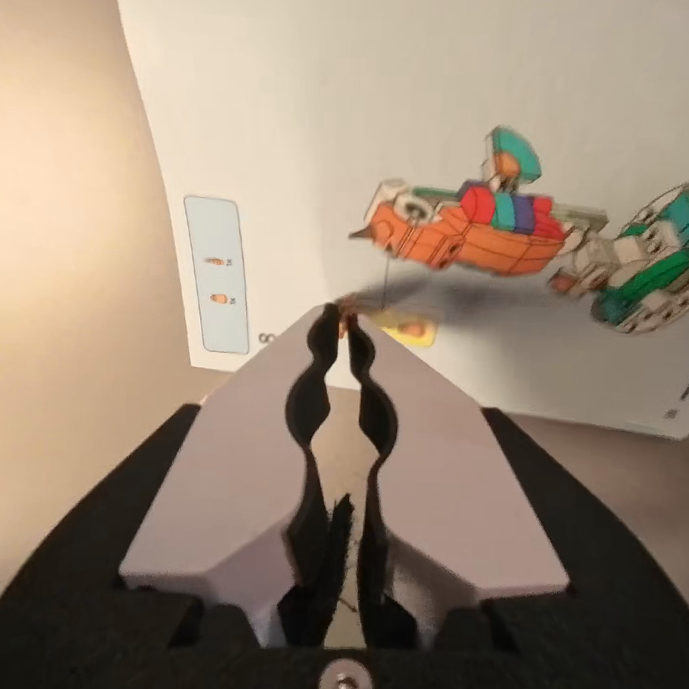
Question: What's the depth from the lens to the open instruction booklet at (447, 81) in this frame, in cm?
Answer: approximately 11.6 centimeters

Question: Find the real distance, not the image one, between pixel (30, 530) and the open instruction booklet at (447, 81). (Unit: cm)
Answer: approximately 29.3 centimeters

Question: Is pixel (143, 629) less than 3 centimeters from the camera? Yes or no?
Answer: no

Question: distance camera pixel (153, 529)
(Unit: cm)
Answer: approximately 6.9 centimeters

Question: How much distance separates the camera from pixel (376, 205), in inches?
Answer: approximately 5.2 inches

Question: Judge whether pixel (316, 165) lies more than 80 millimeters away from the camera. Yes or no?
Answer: yes

